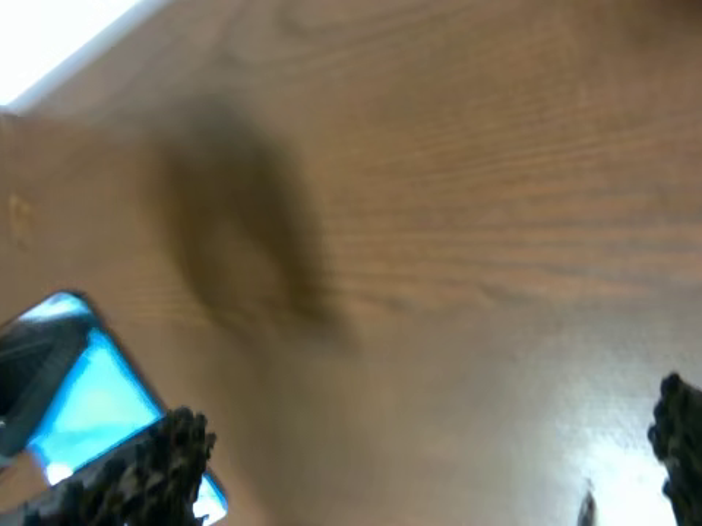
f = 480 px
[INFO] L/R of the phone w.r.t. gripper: left
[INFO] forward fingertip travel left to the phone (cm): 13.9
